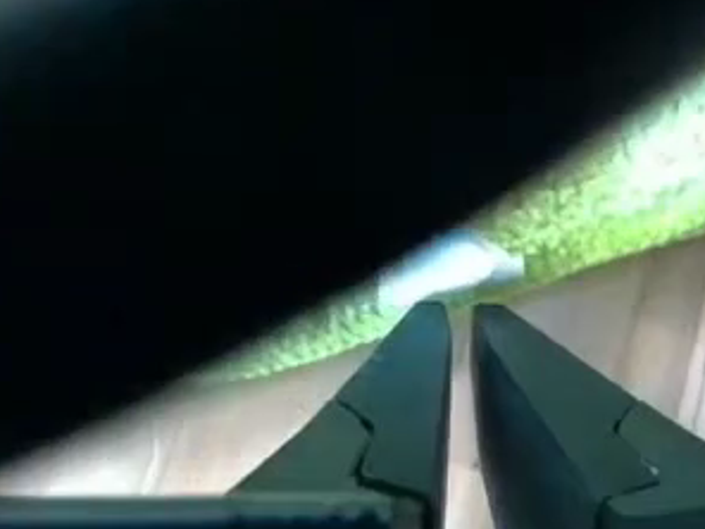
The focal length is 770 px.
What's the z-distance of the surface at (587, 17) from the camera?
113 millimetres
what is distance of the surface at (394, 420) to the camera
71 millimetres
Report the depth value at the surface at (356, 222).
114 millimetres
